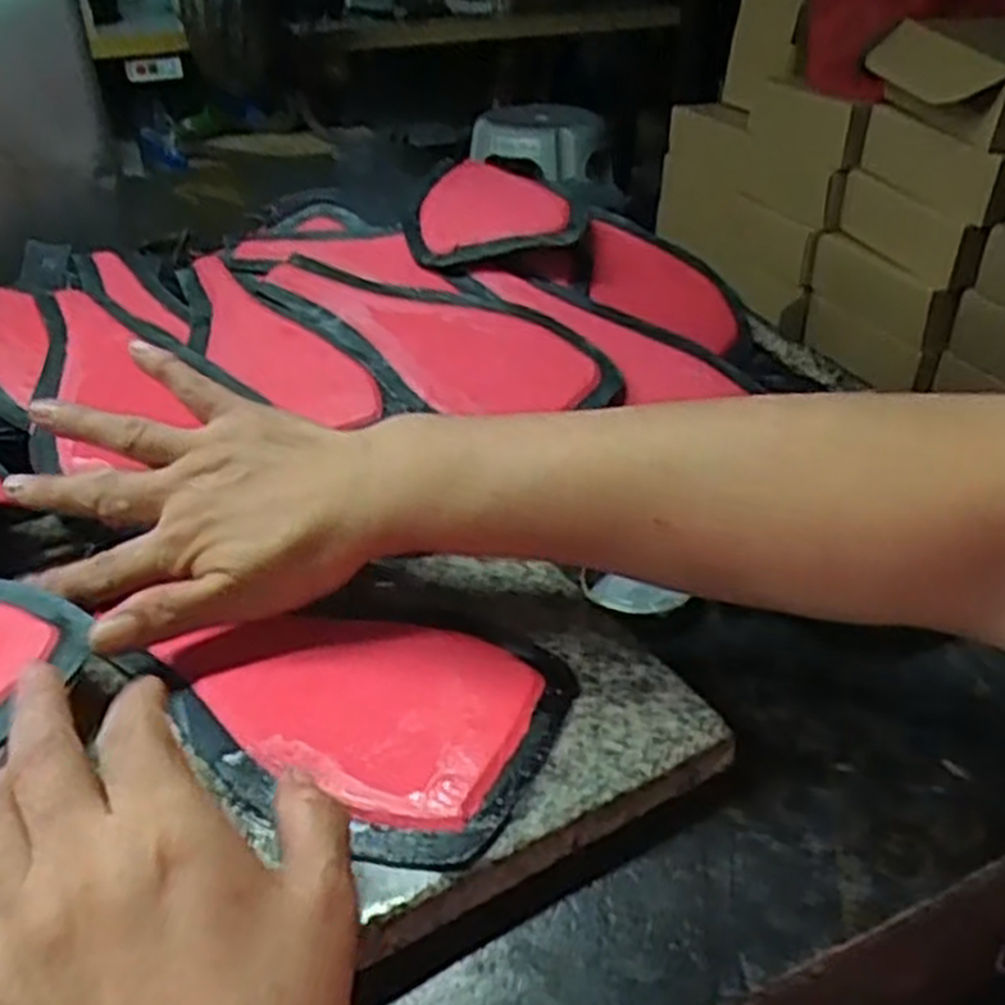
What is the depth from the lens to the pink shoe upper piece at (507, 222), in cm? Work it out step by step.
Edge pixels: (407, 241), (580, 207)
True span parallel to the image plane ≈ 11.5 cm
Span in pixels = √((580 - 407)² + (241 - 207)²) = 176 px
Focal length ≈ 950 px
Distance from the camera = focal length · true span / span in pixels = 950 · 11.5 / 176 = 62.1 cm
